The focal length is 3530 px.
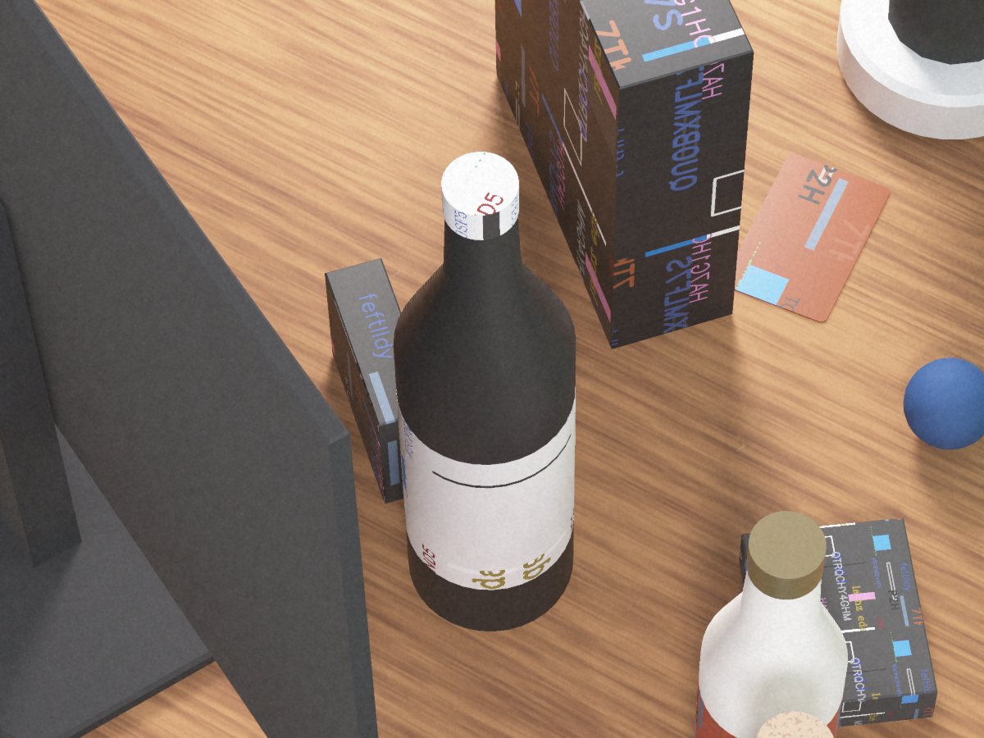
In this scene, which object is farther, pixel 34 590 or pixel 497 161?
pixel 34 590

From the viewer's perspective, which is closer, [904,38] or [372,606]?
[372,606]

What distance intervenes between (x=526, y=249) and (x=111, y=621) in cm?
28.1

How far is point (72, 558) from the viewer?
5.297ft

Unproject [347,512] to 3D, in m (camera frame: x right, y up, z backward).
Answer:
(-0.047, -0.047, -1.157)

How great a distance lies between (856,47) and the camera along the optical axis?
1.733 meters

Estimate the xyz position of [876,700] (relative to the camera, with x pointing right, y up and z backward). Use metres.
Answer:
(0.170, -0.146, -1.556)

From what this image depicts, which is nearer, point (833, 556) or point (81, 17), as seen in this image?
point (833, 556)

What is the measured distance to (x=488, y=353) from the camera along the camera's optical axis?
56.15 inches

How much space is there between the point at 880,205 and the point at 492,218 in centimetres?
40.7

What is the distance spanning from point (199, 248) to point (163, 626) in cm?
47.1

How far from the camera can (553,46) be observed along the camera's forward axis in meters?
1.611

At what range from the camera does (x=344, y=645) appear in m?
1.238

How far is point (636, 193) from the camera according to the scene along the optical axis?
1.576m

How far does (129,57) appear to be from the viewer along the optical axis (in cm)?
177.8

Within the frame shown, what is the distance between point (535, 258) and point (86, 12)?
27.3 cm

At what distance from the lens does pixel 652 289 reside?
164.8 cm
